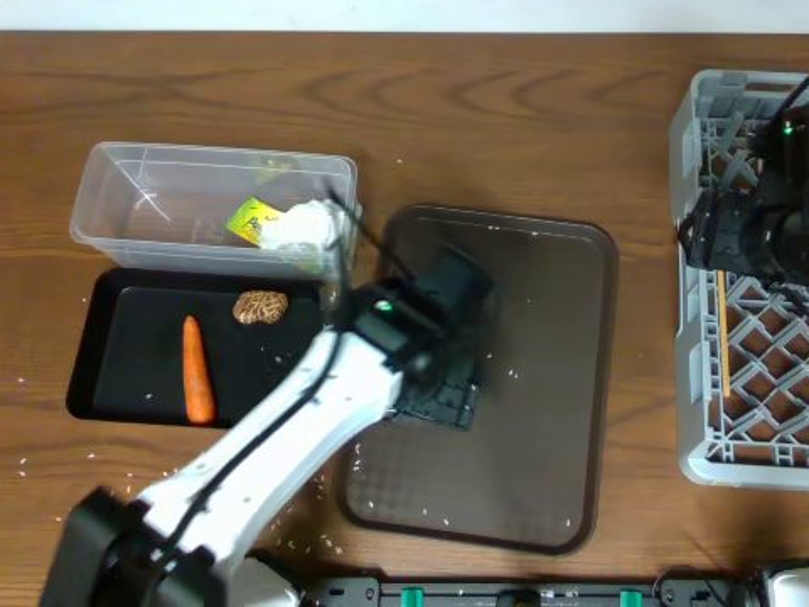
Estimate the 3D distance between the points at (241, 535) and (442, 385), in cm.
29.0
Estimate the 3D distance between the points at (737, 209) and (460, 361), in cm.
27.8
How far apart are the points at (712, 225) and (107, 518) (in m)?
0.503
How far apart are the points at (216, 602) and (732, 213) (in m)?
0.479
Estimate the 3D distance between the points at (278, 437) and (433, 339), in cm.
13.9
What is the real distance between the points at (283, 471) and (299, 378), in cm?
6.6
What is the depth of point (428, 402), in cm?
70.3
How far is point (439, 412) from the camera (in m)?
0.709
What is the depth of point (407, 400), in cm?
66.7
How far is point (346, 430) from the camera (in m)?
0.516
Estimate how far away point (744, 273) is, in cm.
64.4
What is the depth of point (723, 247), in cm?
63.9
